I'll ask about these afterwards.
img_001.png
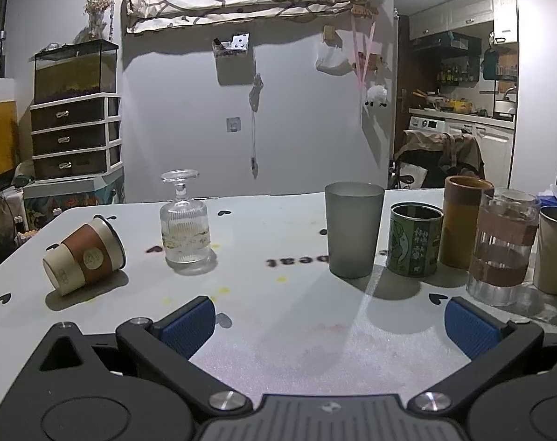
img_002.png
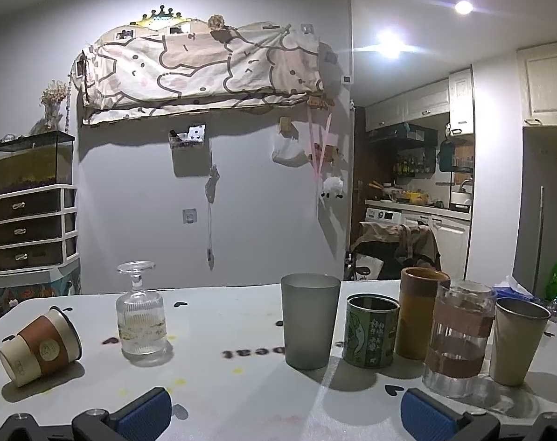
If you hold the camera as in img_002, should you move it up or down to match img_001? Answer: down
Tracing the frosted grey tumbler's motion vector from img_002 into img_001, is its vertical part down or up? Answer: up
